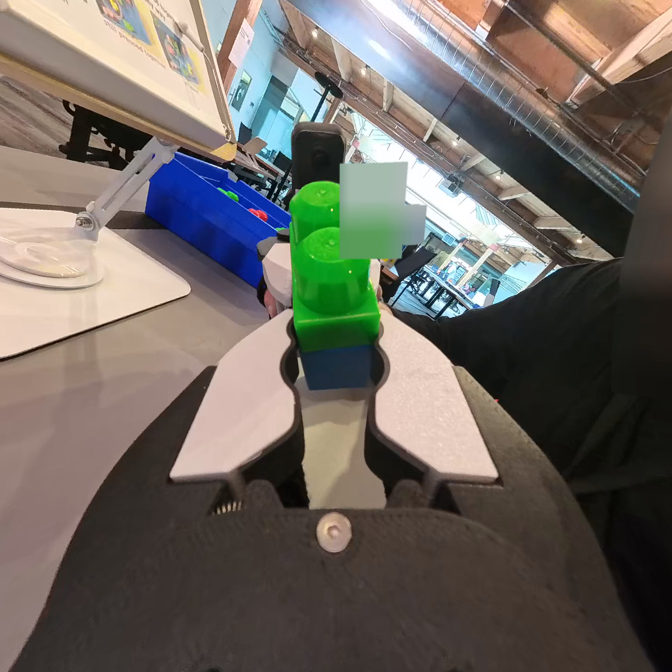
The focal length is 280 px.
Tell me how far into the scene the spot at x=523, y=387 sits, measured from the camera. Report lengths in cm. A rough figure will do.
The depth is 36 centimeters.
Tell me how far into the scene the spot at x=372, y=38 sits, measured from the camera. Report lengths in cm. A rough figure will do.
The depth is 339 centimeters.
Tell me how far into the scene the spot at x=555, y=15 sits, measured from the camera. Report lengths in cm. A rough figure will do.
The depth is 270 centimeters.
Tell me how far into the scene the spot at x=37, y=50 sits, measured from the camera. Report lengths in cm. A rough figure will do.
The depth is 13 centimeters.
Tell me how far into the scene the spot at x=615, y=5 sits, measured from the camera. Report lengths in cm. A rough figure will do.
The depth is 240 centimeters.
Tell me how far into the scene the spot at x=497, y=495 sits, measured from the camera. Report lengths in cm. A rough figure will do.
The depth is 6 centimeters.
